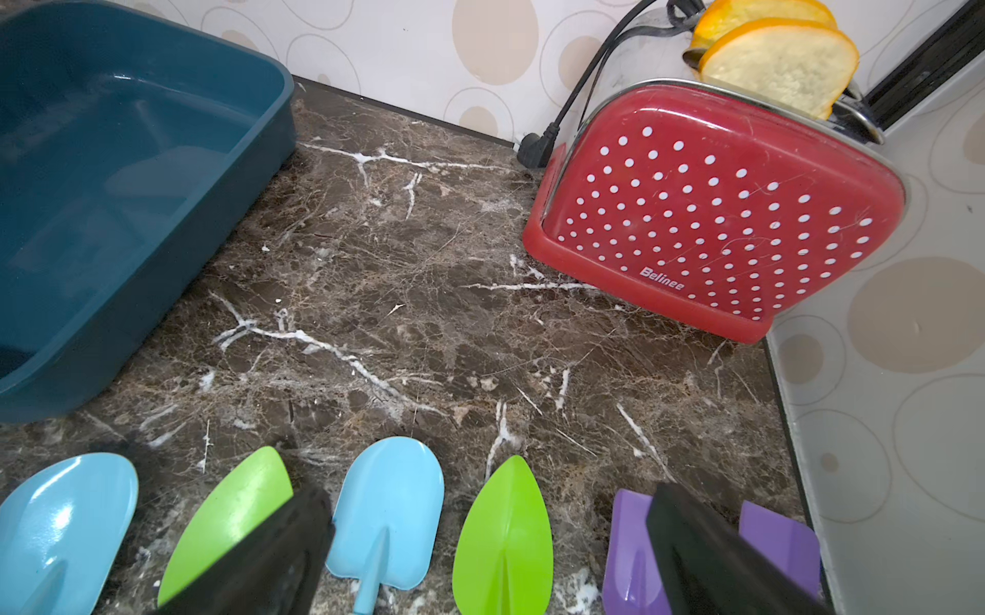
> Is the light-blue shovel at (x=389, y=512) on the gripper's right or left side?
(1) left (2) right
1
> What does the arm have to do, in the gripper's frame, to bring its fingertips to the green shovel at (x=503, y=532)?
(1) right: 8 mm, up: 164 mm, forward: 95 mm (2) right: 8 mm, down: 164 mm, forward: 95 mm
2
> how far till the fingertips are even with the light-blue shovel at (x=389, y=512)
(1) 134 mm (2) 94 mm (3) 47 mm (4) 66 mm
2
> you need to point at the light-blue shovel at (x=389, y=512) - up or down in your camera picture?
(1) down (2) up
1
